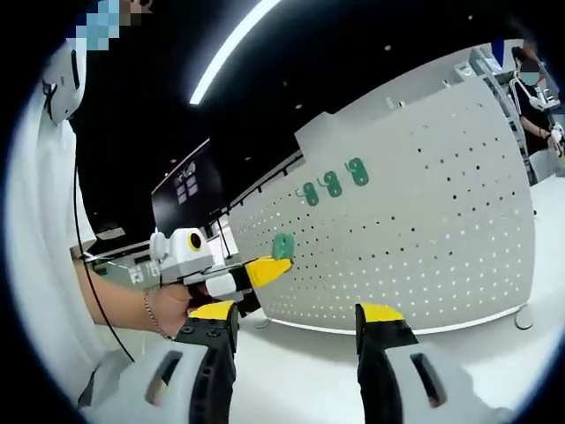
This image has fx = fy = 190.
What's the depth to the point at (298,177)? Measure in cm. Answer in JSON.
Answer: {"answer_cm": 35.8}
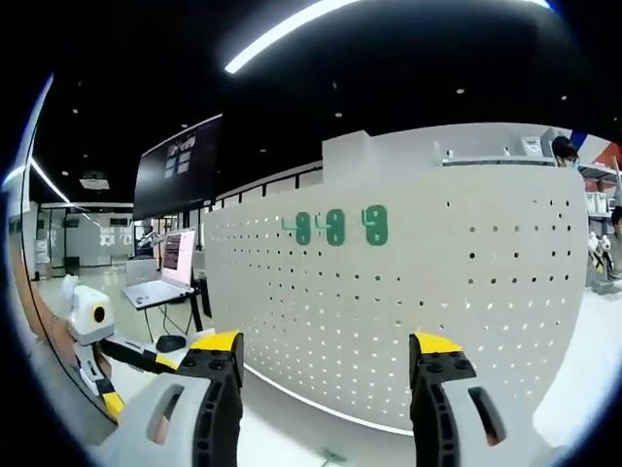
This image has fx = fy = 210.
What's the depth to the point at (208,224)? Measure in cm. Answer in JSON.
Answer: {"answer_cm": 45.6}
